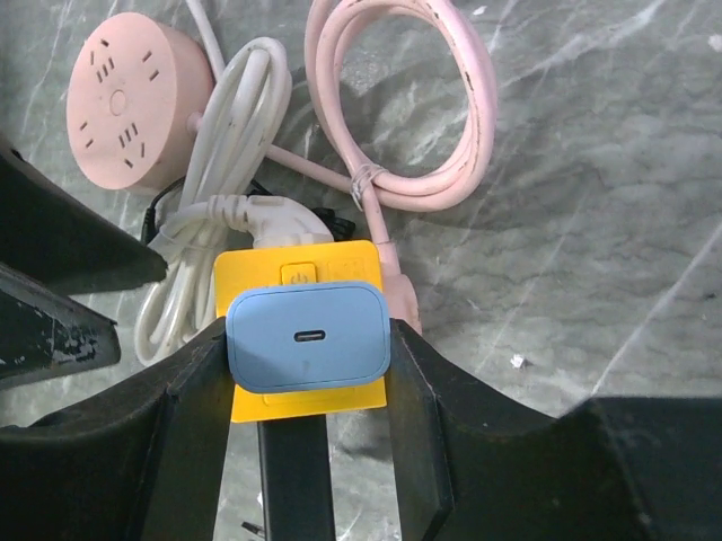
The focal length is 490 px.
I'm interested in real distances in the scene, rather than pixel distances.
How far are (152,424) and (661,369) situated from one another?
0.175 m

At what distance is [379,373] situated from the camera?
12.8 centimetres

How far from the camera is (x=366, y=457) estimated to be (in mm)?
237

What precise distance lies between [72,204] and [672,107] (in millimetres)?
237

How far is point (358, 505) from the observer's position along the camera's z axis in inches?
9.45

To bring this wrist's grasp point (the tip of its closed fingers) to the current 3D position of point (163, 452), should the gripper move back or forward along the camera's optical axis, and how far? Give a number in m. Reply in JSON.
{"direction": "back", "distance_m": 0.071}

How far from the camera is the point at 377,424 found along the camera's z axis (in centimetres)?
23.4

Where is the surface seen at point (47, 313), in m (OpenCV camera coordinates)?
(-0.089, 0.012, 0.134)

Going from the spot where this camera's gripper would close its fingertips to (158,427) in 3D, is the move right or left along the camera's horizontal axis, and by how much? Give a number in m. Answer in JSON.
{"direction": "left", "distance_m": 0.018}

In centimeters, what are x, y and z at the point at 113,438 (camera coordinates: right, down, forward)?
(-3.2, 2.2, 6.1)

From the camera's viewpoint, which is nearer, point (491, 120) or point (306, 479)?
point (491, 120)

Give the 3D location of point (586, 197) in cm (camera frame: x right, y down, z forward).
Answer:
(8.5, -2.8, 18.9)

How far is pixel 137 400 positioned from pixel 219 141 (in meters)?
0.165

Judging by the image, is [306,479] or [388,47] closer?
[306,479]

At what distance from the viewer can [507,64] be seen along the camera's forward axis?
201 millimetres

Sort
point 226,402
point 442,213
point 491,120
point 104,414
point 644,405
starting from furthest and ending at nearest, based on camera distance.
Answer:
point 442,213 → point 491,120 → point 226,402 → point 104,414 → point 644,405

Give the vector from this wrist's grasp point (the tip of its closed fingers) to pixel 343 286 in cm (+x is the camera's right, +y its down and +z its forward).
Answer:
(0.9, -1.4, -1.9)

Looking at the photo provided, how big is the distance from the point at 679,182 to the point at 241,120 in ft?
0.564

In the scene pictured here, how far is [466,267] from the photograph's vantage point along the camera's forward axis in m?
0.211

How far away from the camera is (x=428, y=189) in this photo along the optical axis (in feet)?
0.648

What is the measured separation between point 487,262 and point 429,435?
13.6 cm

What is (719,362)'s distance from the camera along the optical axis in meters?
0.172

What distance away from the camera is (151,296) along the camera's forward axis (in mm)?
247

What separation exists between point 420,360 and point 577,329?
111 millimetres

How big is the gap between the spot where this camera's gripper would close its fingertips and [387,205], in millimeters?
84

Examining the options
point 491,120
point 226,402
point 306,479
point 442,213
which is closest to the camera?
point 226,402

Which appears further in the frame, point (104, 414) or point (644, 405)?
point (104, 414)
